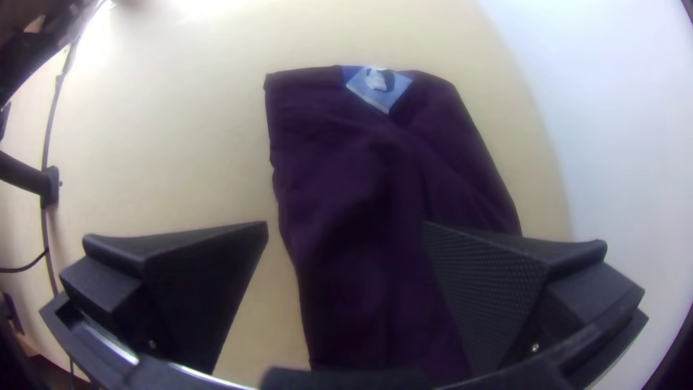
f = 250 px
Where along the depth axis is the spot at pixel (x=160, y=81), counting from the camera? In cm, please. Around 19.6 cm.
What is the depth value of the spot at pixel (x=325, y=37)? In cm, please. Maybe 25.8 cm.
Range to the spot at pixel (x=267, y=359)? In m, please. Somewhere near 0.158 m.
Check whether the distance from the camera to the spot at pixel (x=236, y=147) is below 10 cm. no
